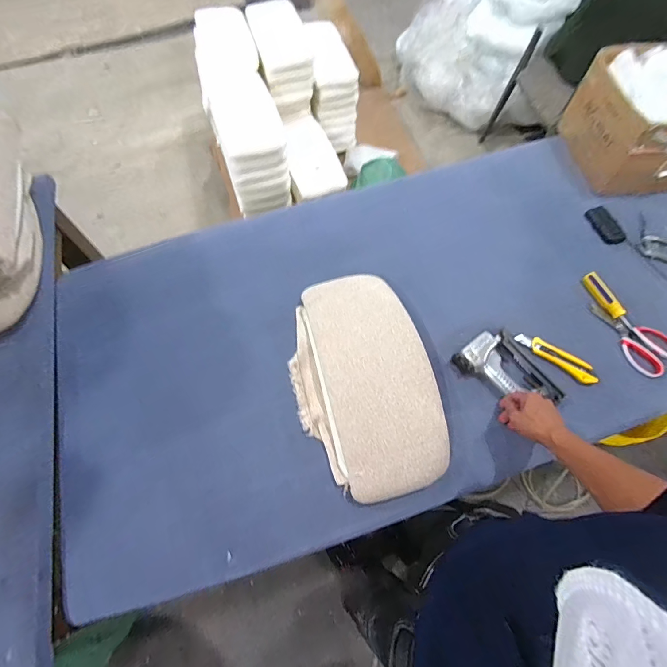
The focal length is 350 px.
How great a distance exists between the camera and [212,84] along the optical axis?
145.3cm

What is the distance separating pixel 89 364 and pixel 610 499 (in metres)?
0.929

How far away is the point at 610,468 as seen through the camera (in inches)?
18.12

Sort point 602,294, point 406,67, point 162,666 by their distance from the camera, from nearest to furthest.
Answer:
1. point 602,294
2. point 162,666
3. point 406,67

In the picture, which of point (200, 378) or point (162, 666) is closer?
point (200, 378)

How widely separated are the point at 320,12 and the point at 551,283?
6.759 ft

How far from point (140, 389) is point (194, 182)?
1711mm

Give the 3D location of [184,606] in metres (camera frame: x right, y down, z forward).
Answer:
(-0.497, 0.911, 1.181)

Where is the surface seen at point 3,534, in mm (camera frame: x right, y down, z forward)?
(-537, 327, 576)

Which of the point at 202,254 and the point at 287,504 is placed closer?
the point at 287,504

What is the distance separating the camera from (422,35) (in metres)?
2.140

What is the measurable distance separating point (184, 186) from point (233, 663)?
86.04 inches

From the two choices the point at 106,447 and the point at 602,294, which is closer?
the point at 106,447

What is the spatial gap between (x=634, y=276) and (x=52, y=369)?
130.4cm

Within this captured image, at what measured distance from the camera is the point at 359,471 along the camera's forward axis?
0.620 m

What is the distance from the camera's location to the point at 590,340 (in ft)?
2.550

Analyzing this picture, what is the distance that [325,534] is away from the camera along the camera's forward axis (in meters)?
0.621

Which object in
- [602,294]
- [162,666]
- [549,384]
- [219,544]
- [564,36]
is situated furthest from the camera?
[564,36]

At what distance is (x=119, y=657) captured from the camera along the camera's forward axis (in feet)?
3.722

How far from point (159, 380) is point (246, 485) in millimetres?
281

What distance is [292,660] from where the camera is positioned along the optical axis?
1142 millimetres

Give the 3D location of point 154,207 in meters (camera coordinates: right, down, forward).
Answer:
(-1.010, -0.715, 2.000)

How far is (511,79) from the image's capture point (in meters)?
1.893
